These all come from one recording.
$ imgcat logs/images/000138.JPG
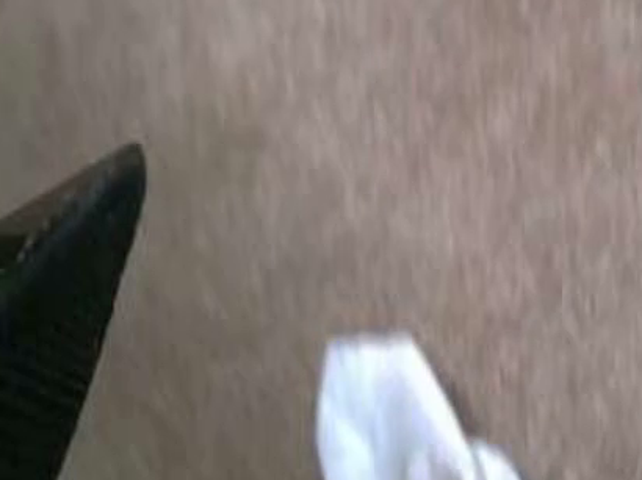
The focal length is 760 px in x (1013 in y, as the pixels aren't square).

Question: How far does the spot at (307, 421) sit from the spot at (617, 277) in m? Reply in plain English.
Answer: Around 0.092 m, point to point.

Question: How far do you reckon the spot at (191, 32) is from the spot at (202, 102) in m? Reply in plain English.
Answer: It's about 0.023 m.

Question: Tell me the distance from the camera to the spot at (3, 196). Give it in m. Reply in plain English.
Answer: The spot at (3, 196) sits about 0.264 m away.

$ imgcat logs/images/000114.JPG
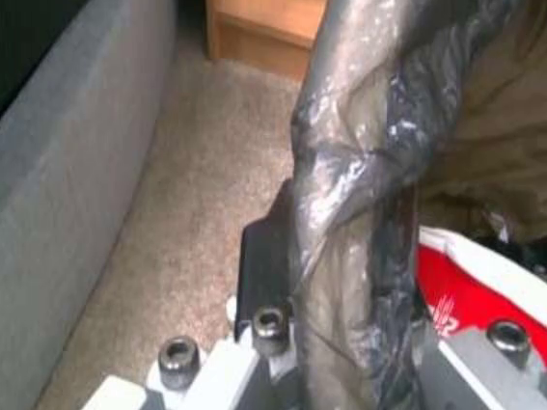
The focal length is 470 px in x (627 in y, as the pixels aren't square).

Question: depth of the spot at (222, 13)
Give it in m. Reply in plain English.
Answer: Estimated at 0.622 m.

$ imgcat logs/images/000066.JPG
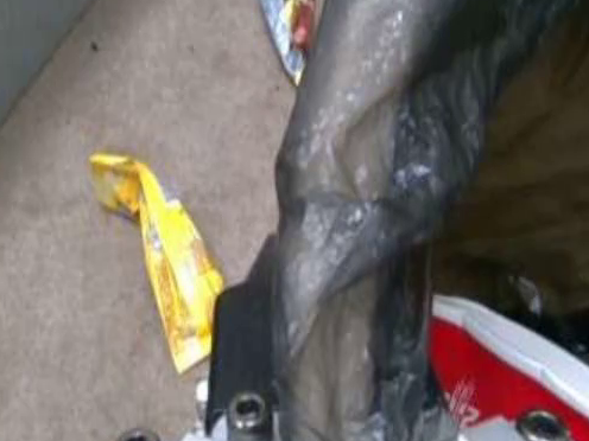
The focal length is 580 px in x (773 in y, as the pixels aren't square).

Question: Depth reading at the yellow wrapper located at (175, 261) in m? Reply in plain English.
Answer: I'd estimate 0.502 m.

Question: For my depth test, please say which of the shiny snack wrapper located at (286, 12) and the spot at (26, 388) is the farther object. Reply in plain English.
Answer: That's the shiny snack wrapper located at (286, 12).

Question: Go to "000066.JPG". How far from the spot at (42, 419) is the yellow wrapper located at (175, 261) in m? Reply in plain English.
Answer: Roughly 0.146 m.

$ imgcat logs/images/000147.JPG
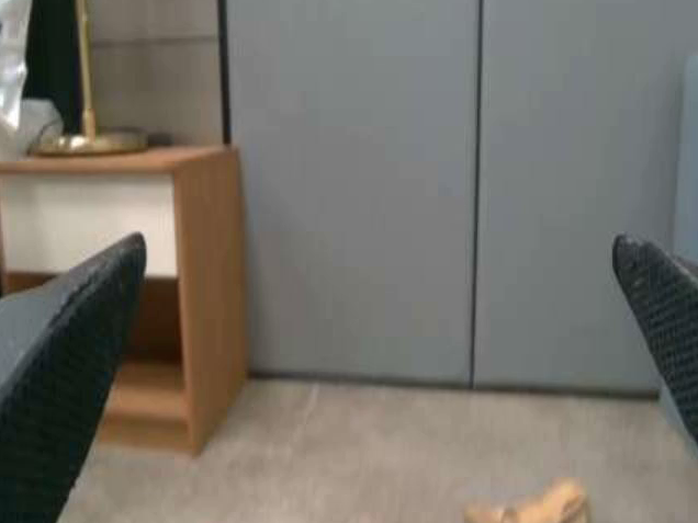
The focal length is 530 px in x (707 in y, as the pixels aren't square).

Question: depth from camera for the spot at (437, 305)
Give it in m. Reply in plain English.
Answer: Close to 1.212 m.

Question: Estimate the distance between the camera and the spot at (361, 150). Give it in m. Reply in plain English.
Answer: Roughly 1.166 m from the viewpoint.

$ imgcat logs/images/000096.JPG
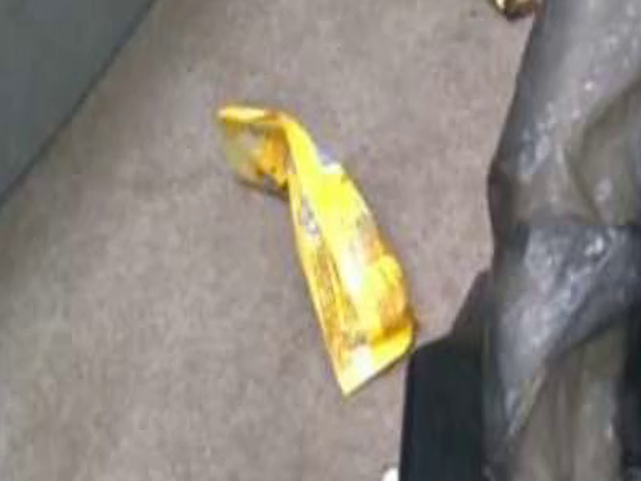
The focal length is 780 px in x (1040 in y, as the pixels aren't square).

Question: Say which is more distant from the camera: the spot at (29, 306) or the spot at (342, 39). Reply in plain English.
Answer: It's the spot at (342, 39).

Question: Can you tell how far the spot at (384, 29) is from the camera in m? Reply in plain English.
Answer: It's 0.698 m away.

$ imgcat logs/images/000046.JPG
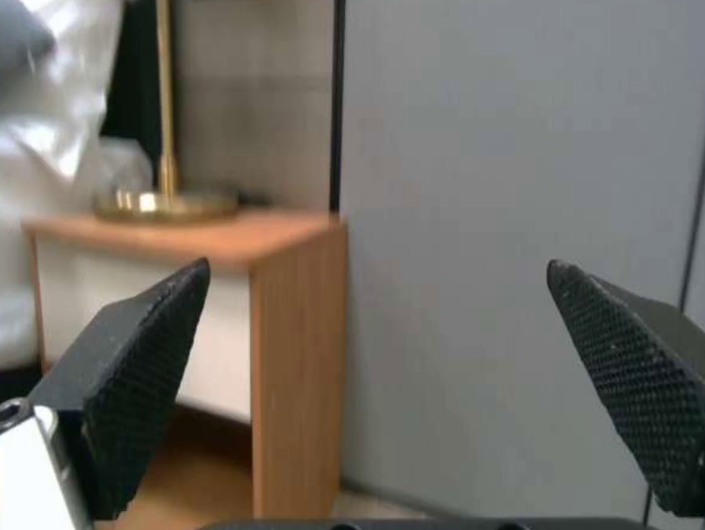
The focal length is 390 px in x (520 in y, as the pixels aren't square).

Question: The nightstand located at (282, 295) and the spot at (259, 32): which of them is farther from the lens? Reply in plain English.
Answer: That's the spot at (259, 32).

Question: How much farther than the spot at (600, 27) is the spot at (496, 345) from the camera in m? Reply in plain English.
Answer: Around 0.130 m, I think.

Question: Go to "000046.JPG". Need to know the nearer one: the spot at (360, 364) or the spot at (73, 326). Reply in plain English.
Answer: It looks like the spot at (73, 326) is nearer.

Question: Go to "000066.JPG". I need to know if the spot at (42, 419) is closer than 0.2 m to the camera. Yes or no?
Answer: no

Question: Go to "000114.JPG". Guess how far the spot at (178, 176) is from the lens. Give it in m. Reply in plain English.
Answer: Depth: 0.561 m.

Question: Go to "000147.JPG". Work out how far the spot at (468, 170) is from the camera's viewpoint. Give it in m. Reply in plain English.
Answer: The camera is 1.138 m from the spot at (468, 170).

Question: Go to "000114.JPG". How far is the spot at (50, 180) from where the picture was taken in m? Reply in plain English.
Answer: Approximately 0.366 m.

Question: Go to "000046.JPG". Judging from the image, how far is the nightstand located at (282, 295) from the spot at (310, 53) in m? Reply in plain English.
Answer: Just about 0.349 m.

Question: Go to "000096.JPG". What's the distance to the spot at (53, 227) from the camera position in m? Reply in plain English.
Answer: The camera is 0.602 m from the spot at (53, 227).

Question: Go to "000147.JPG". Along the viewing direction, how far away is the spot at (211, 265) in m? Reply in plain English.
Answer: That's 1.075 m.

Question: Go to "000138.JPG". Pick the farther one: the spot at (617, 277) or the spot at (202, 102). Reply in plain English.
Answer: That would be the spot at (202, 102).

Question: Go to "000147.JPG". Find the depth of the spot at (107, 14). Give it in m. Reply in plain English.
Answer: Roughly 1.192 m.

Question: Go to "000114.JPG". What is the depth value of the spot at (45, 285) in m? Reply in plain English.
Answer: The camera is 0.392 m from the spot at (45, 285).

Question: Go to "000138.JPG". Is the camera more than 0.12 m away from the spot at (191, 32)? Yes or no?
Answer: yes

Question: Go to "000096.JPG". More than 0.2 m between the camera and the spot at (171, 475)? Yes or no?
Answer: yes

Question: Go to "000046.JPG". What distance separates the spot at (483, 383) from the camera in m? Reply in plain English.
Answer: About 0.682 m.

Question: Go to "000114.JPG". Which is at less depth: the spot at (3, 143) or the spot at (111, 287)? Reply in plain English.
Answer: Closer: the spot at (3, 143)

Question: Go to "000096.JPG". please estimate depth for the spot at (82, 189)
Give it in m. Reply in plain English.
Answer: 0.620 m or so.

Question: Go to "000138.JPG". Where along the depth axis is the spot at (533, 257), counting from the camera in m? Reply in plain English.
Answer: Somewhere near 0.215 m.

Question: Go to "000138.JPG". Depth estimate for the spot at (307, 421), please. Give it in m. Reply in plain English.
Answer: Its depth is about 0.216 m.

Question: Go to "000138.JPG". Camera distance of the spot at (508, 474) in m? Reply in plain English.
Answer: Somewhere near 0.192 m.

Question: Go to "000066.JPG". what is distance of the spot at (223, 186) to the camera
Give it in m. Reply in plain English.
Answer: 0.617 m from the camera.

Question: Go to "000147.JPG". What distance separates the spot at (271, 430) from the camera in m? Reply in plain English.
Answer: The camera is 1.091 m from the spot at (271, 430).

